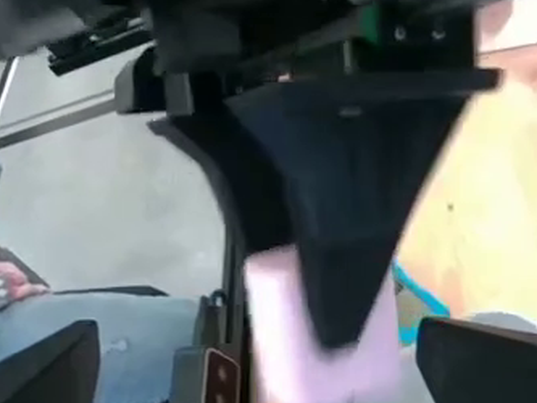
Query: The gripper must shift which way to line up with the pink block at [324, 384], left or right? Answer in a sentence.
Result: The lateral correction needed for the pink block at [324, 384] is to the right.
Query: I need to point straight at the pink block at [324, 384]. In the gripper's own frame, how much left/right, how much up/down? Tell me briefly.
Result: Shift 2.2 centimetres right and 3.7 centimetres down.
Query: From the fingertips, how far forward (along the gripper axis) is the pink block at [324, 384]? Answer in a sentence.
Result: The remaining forward travel before the fingers are even with the pink block at [324, 384] is 3.9 centimetres.
